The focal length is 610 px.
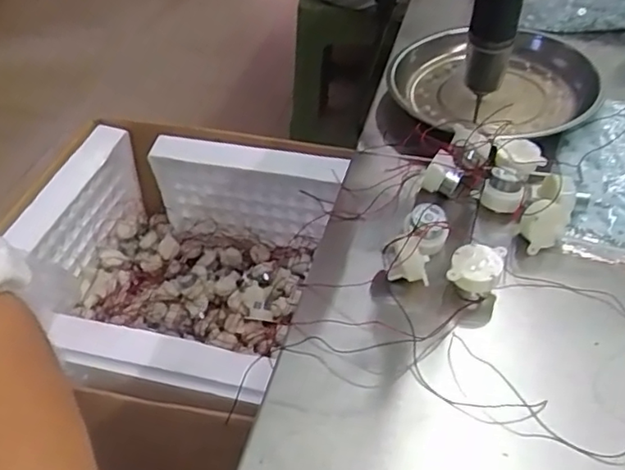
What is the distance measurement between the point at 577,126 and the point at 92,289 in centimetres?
63.9

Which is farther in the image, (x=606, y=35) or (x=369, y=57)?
(x=369, y=57)

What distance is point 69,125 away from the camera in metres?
1.861

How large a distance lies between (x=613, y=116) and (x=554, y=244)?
5.89 inches

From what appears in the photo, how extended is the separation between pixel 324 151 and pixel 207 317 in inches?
10.75

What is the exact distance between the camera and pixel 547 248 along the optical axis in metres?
0.423

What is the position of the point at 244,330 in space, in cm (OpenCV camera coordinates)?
(-9.0, 12.7, 81.3)

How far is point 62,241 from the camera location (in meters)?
0.802

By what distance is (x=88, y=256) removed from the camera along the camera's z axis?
861 millimetres

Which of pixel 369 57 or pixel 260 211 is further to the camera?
pixel 369 57

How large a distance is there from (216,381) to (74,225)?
0.363m

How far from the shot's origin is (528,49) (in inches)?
22.65

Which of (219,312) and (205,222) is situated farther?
(205,222)

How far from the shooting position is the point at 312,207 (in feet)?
2.826

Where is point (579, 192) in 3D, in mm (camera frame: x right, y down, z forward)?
(190, -30, 432)

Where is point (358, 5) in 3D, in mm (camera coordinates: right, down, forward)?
(87, -438, 1167)

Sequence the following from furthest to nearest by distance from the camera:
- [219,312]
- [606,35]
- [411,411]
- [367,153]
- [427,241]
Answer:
[219,312], [606,35], [367,153], [427,241], [411,411]

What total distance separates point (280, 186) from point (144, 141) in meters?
0.201

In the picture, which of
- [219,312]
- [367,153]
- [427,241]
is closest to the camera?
[427,241]

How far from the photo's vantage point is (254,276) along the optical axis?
0.869 meters

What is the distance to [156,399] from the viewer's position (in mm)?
578

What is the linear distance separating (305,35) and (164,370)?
3.021 feet

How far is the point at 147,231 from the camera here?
93.1cm
